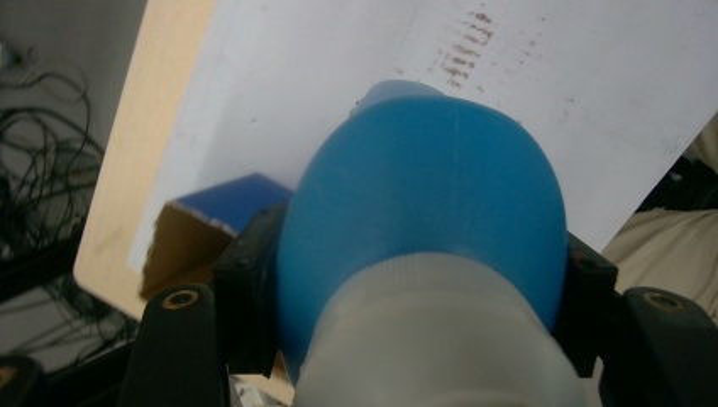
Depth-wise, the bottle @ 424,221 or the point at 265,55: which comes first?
The bottle @ 424,221 is closest.

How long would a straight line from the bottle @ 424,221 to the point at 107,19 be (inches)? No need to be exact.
About 69 in.

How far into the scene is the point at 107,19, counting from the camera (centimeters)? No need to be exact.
Looks like 136 cm.

